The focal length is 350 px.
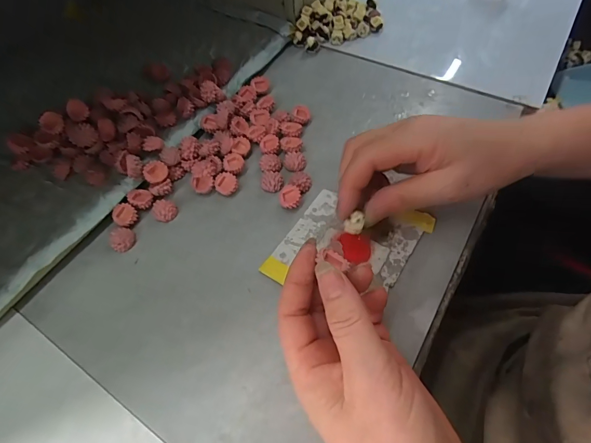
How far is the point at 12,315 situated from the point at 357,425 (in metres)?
0.26

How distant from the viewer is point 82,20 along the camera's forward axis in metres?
0.48

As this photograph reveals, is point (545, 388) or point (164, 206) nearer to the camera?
point (545, 388)

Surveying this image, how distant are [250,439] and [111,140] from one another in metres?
0.27

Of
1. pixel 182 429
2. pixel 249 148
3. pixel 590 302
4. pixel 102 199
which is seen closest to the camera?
pixel 182 429

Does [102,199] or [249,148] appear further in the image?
[249,148]

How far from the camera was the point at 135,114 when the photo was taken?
31.5 cm

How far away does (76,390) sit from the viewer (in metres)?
0.23

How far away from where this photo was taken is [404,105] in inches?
14.02

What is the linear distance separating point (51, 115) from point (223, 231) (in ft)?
0.61

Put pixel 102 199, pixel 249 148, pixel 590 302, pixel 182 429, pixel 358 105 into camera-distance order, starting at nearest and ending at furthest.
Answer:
pixel 182 429 → pixel 590 302 → pixel 102 199 → pixel 249 148 → pixel 358 105

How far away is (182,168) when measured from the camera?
1.043 feet

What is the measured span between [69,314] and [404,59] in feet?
1.34

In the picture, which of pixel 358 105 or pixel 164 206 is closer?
pixel 164 206

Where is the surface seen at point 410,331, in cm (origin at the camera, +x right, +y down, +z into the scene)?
(7.8, 7.6, 23.7)

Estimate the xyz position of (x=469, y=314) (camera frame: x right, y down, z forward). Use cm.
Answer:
(22.2, 11.8, 44.1)

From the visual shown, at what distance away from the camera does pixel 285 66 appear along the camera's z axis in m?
0.40

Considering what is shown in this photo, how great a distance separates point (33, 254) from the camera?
264 mm

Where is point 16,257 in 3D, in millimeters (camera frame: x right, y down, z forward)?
(-213, 27, 264)

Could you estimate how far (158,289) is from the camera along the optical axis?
0.858 ft

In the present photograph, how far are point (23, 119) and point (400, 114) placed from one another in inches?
15.67

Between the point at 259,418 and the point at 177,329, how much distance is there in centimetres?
8.2

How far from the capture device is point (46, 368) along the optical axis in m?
0.24
